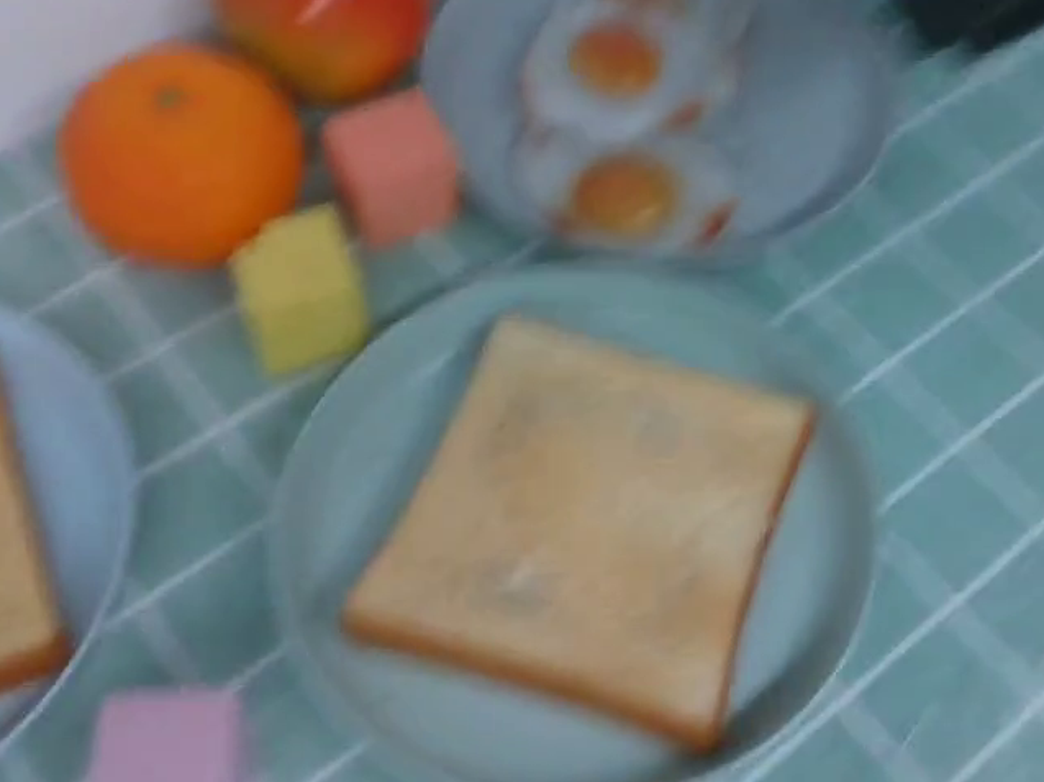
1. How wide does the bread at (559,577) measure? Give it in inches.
4.3 inches
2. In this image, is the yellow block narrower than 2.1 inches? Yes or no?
yes
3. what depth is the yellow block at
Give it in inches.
19.3 inches
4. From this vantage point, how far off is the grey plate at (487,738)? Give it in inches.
16.9 inches
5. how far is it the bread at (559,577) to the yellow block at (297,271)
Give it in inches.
5.4 inches
